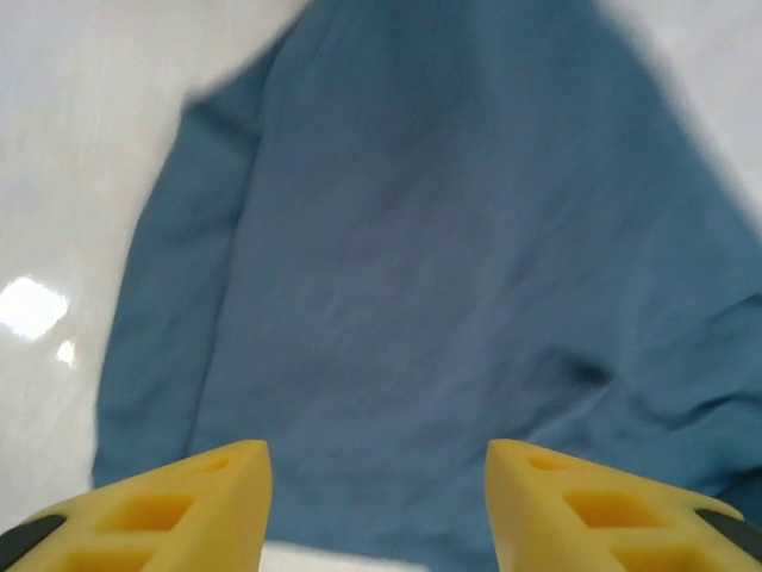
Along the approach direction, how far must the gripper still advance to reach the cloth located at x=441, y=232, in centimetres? The cloth located at x=441, y=232 is 14.3 centimetres ahead.
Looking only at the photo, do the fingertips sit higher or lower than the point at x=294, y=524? The fingertips are higher in the photo.
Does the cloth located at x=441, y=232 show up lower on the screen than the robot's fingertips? No.
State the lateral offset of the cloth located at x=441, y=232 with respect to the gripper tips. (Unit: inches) Roughly 1.2 inches to the right.
